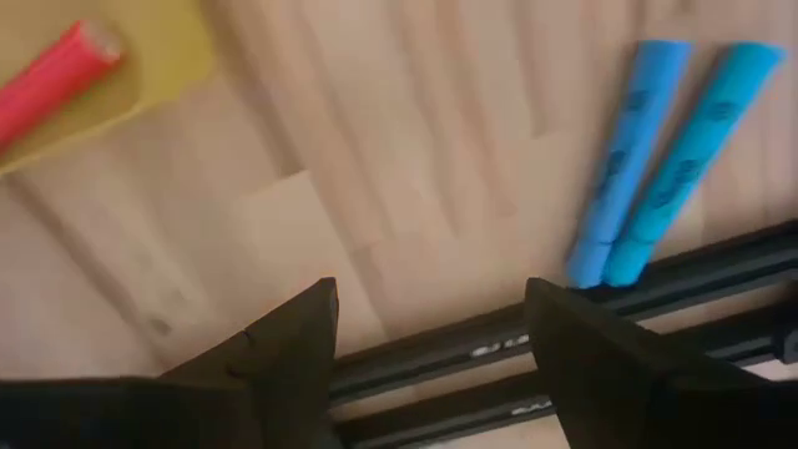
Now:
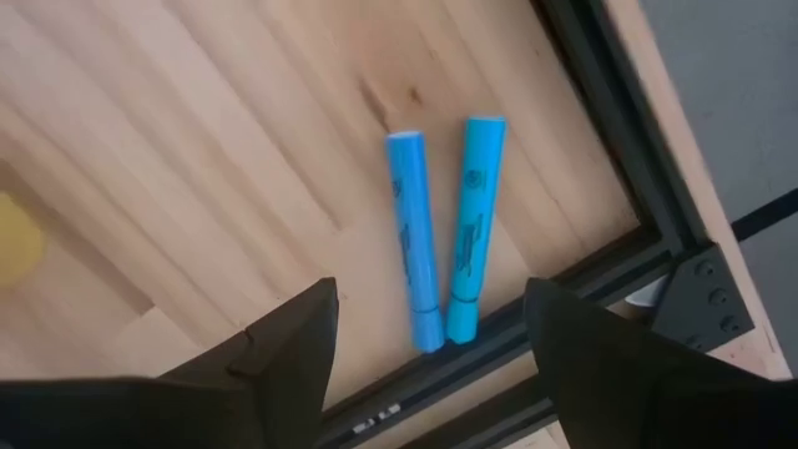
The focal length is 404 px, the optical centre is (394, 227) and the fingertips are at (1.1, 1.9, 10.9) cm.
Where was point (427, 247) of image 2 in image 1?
[636, 176]
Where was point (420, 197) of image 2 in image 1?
[658, 117]
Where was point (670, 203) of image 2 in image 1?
out of view
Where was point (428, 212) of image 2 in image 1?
[655, 136]
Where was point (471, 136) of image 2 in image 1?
[738, 63]
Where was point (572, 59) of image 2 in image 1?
out of view
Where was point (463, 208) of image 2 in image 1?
[687, 141]
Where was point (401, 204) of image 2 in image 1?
[637, 120]
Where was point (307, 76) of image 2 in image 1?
out of view
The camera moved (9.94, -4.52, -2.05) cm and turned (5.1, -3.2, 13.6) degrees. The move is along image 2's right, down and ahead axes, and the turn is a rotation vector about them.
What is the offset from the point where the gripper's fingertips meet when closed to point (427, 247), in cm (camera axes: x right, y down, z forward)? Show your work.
Match in image 1: (636, 176)
Lens distortion: small
Without the rotation = (636, 176) rotated by (-5.1, 3.2, -13.6) degrees = (649, 152)
Shift in x = 649 - 427 = 222 px
Pixels from centre = 649 - 394 = 255 px
Depth = (focal length * move right - pixels from centre * move ahead) / shift = (404 * 9.94 - 255 * (-2.05)) / 222 = (4015.76 - (-522.75)) / 222 = 4538.51 / 222 = 20.4 cm
Right of the camera = (x - centre x) * depth / focal length = (427 - 394) * 20.4 / 404 = 1.7 cm
Down from the camera = (y - centre y) * depth / focal length = (247 - 227) * 20.4 / 404 = 1.0 cm
Offset = (right, down, depth) - fingertips = (1.7, 1.0, 20.4) - (1.1, 1.9, 10.9) = (0.6, -0.9, 9.5) cm
Is that point where the fingertips would close? no
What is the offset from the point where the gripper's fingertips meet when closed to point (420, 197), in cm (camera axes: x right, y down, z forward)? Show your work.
Match in image 1: (658, 117)
Lens distortion: small
Without the rotation = (658, 117) rotated by (-5.1, 3.2, -13.6) degrees = (654, 90)
Shift in x = 654 - 420 = 234 px
Pixels from centre = 654 - 394 = 260 px
Depth = (focal length * move right - pixels from centre * move ahead) / shift = (404 * 9.94 - 260 * (-2.05)) / 234 = (4015.76 - (-533)) / 234 = 4548.76 / 234 = 19.4 cm
Right of the camera = (x - centre x) * depth / focal length = (420 - 394) * 19.4 / 404 = 1.2 cm
Down from the camera = (y - centre y) * depth / focal length = (197 - 227) * 19.4 / 404 = -1.4 cm
Offset = (right, down, depth) - fingertips = (1.2, -1.4, 19.4) - (1.1, 1.9, 10.9) = (0.1, -3.3, 8.5) cm
Is that point where the fingertips would close? no
